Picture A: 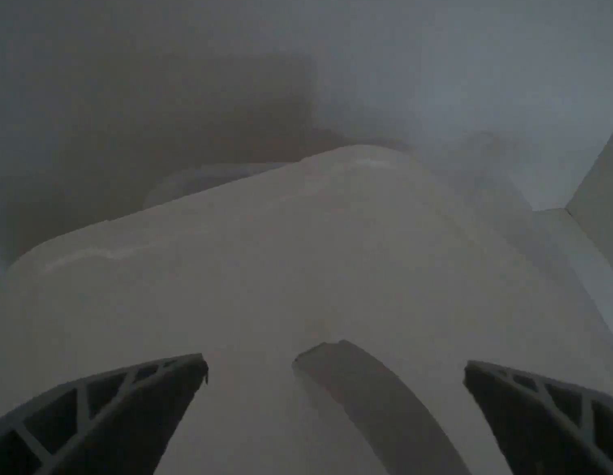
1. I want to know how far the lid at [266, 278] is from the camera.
235 mm
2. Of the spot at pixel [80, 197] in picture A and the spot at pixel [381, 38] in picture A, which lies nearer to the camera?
the spot at pixel [381, 38] in picture A
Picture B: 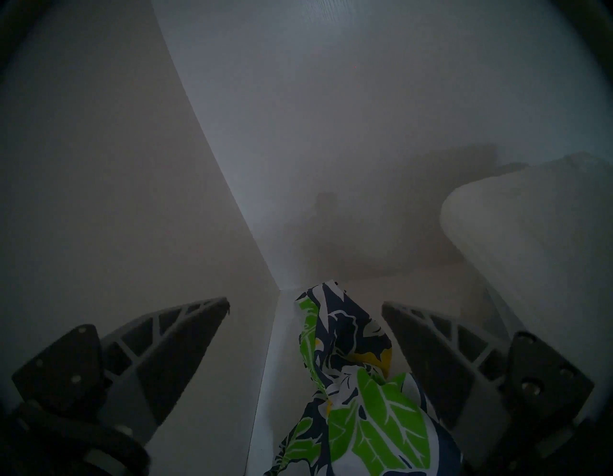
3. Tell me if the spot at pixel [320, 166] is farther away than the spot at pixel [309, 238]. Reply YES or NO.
NO
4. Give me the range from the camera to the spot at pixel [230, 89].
333 mm
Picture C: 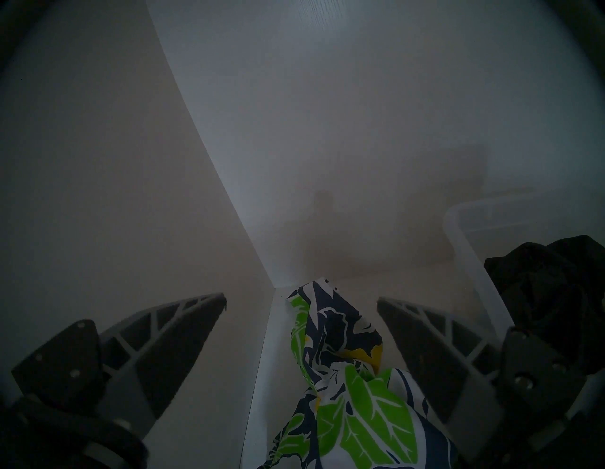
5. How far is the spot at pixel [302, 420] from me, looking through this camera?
268 mm
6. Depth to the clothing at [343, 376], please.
204 mm
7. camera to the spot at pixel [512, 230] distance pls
297 mm
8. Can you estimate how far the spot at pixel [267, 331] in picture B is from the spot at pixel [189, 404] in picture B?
250 mm
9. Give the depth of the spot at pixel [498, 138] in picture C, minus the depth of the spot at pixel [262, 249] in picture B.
-174 mm
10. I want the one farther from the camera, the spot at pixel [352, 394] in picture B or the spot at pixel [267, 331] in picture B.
the spot at pixel [267, 331] in picture B
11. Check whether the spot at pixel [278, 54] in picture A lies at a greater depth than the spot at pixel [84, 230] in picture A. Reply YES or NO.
YES
